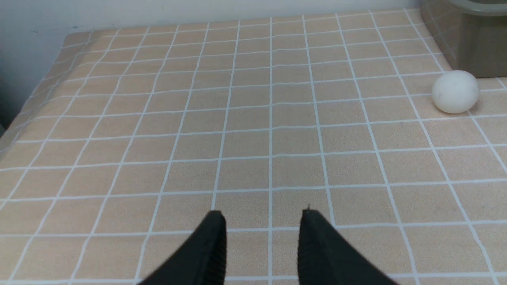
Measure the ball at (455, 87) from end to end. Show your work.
True size ≈ 4.0 cm
Edge pixels: (455, 70), (455, 113)
Size in the image = 113 - 70 = 43 px
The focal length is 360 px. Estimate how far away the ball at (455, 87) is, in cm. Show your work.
Distance = focal length × true size / size in the image = 360 × 4.0 / 43 = 33.5 cm
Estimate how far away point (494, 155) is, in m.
0.305
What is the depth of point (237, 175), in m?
0.319
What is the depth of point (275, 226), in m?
0.276
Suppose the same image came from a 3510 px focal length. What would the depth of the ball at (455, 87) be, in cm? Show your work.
Distance = focal length × true size / size in the image = 3510 × 4.0 / 43 = 326.5 cm
